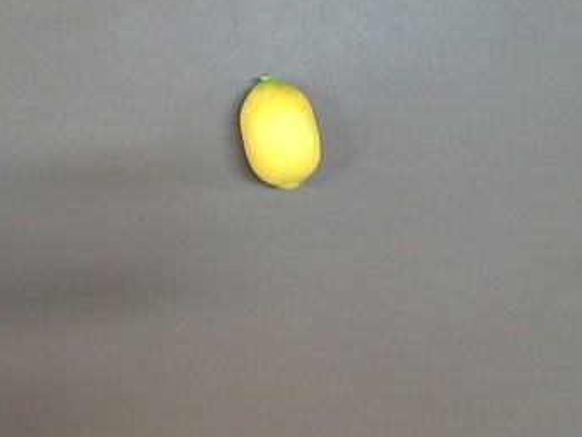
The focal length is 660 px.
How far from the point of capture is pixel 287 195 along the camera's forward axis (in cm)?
58.5

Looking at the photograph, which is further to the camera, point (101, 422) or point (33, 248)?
point (101, 422)

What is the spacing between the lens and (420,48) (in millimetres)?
573

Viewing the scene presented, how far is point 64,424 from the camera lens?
23.60 inches

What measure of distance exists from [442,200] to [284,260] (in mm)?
148

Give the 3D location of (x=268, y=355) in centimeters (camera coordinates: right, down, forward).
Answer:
(-2.1, 12.7, 60.9)

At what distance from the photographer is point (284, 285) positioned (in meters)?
0.599

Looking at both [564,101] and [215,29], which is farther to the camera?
[564,101]

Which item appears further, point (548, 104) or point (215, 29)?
point (548, 104)

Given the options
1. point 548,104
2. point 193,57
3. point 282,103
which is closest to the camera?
point 282,103

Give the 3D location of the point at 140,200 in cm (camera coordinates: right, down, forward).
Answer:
(-13.2, -1.6, 57.1)

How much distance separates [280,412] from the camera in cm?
62.0

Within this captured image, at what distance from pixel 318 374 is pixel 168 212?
0.205m

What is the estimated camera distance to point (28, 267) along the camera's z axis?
56.9 centimetres

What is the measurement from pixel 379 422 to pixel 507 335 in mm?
142

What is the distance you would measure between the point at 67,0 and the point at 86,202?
170 mm

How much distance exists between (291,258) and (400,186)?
0.373 feet

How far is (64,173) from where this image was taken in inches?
21.98

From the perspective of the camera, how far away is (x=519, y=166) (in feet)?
1.972

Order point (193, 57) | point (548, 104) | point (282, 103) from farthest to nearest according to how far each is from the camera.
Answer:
1. point (548, 104)
2. point (193, 57)
3. point (282, 103)

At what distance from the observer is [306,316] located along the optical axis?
60.6 centimetres

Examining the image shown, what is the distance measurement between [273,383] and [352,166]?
0.212 m

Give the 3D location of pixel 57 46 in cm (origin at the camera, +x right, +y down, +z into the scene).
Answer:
(-19.6, -14.5, 53.9)
